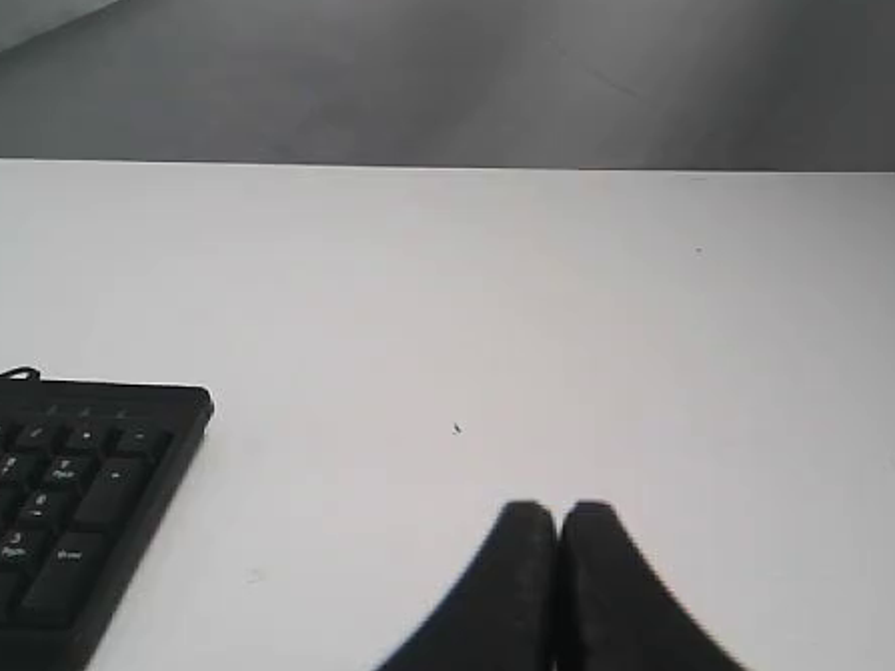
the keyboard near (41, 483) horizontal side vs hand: Left.
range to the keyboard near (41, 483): 36 cm.
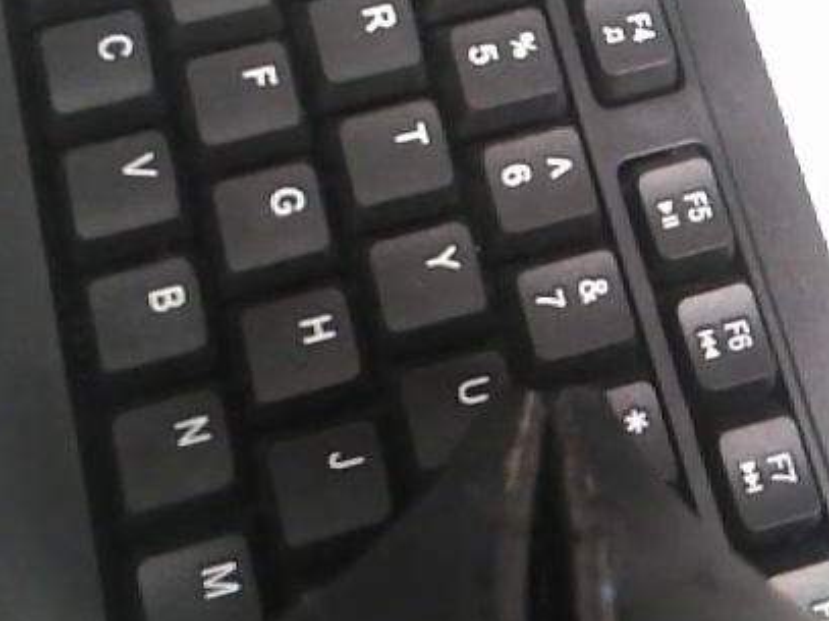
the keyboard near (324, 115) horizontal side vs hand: Left.
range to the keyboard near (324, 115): 15 cm.
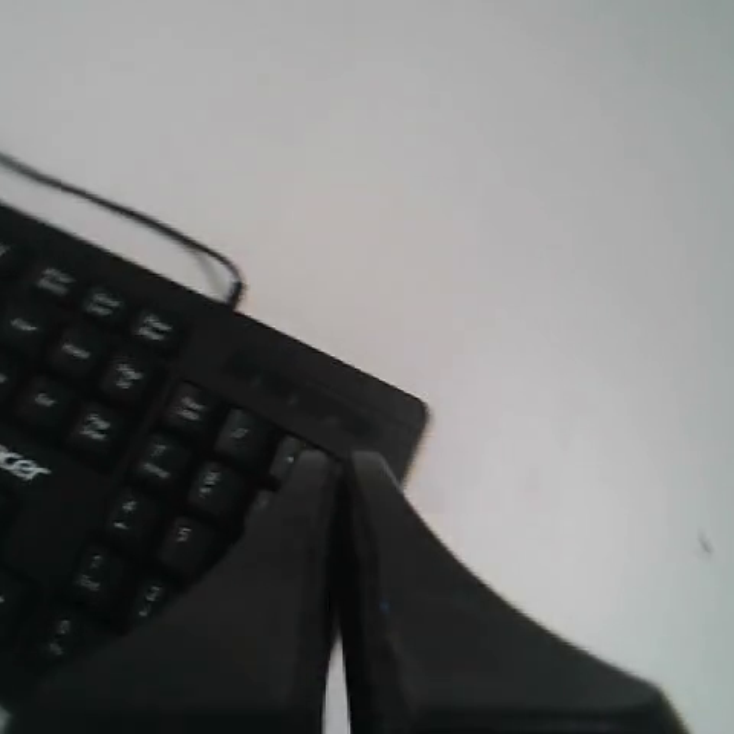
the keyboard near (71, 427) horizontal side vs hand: Left.
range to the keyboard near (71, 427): 23 cm.
